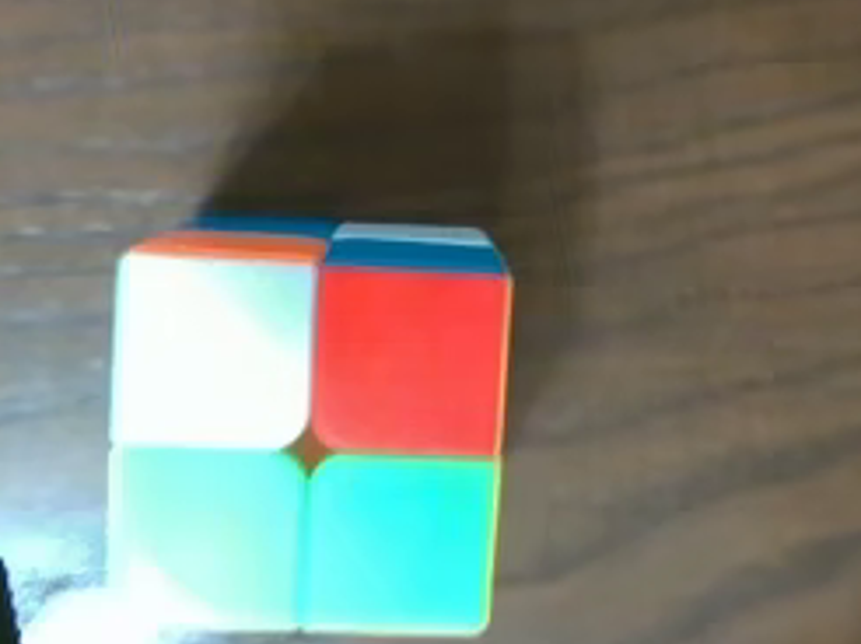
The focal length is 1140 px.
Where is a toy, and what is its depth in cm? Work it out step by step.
Position in the image: (313, 334)
Opposite edges: (114, 419), (498, 434)
Span in pixels = sqrt((498 - 114)^2 + (434 - 419)^2) = 384 px
Actual span: about 4.9 cm
Distance = focal length * actual span / span in pixels = 1140 * 4.9 / 384 = 14.5 cm
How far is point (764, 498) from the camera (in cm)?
20.7
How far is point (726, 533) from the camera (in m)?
0.207
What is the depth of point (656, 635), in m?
0.208
